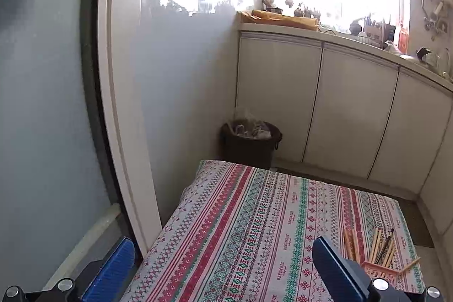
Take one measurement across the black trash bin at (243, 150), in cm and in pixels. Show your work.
True span ~ 25.4 cm
Opposite edges: (221, 136), (277, 147)
Span in pixels = sqrt((277 - 221)**2 + (147 - 136)**2) = 57 px
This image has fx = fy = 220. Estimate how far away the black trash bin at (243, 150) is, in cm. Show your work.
Depth = focal length * true span / span in pixels = 220 * 25.4 / 57 = 98.0 cm
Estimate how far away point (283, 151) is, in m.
1.135
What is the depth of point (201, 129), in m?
0.783
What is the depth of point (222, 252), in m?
0.390
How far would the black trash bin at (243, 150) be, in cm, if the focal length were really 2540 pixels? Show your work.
Depth = focal length * true span / span in pixels = 2540 * 25.4 / 57 = 1131.9 cm
